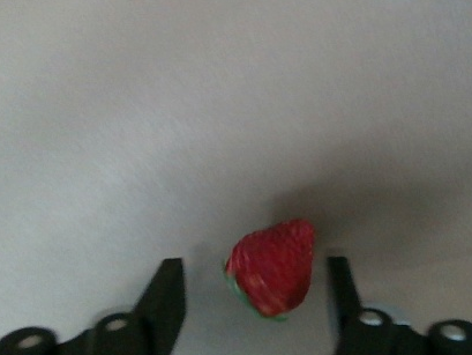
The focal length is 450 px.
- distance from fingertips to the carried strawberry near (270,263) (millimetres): 29
